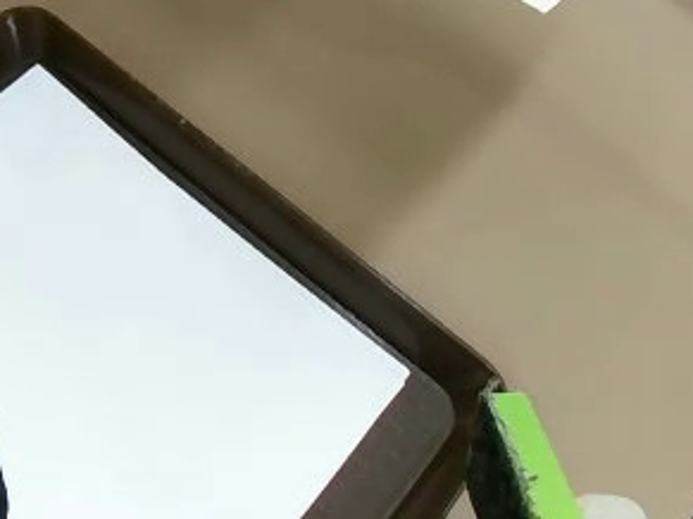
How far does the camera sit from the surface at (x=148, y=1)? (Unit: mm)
549mm
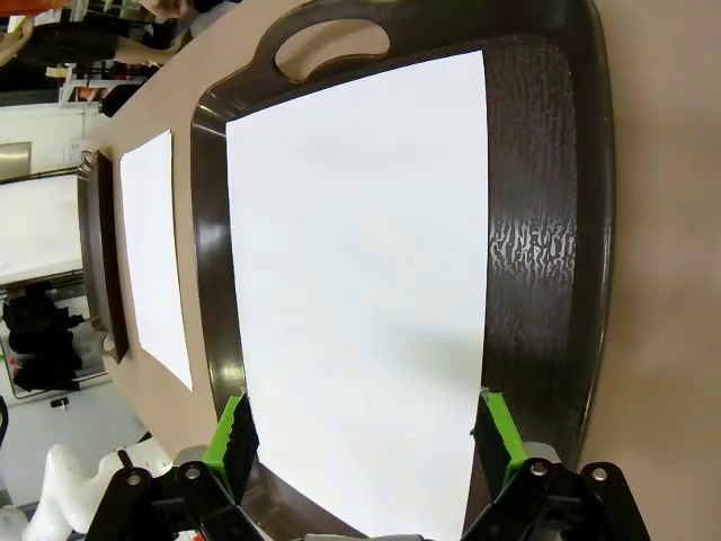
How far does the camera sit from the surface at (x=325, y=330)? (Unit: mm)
246mm
